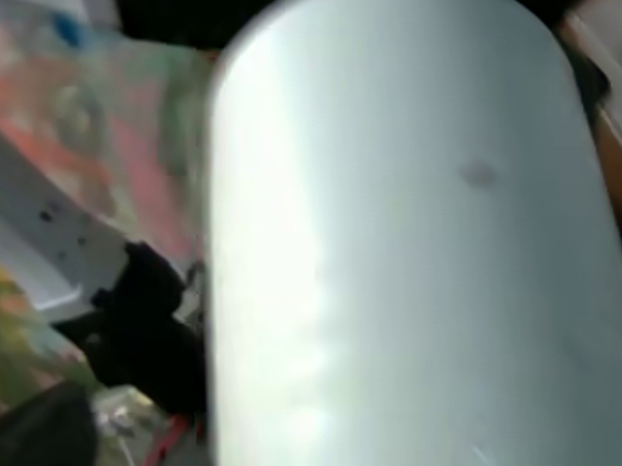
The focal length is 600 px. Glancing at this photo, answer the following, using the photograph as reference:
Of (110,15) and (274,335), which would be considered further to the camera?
(110,15)

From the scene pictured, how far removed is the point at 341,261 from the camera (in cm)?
7.4

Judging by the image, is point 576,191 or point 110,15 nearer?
point 576,191

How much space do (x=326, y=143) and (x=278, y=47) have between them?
0.02 metres

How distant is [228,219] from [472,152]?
3.6 cm

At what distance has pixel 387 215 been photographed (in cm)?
7.5

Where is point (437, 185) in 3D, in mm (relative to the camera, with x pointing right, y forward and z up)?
(16, 76, 6)

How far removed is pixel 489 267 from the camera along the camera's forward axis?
7.1 cm

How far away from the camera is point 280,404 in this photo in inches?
2.83

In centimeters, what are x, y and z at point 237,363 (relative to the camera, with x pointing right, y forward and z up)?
(-0.9, 8.0, -1.7)

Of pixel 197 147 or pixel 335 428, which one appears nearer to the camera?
pixel 335 428

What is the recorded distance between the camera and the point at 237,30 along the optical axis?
23.6 centimetres

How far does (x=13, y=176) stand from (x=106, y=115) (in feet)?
2.01

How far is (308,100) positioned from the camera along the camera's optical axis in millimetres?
86

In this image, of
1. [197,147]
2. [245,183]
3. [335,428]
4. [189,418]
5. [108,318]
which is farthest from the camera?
[197,147]

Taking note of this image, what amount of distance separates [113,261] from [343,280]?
0.42 metres

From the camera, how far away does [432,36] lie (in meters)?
0.09

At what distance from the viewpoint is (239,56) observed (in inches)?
3.94

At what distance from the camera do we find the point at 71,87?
3.154 ft

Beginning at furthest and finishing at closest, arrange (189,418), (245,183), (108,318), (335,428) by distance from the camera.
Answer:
(189,418) > (108,318) > (245,183) > (335,428)

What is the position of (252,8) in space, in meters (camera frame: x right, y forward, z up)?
(-0.022, 0.228, 0.086)
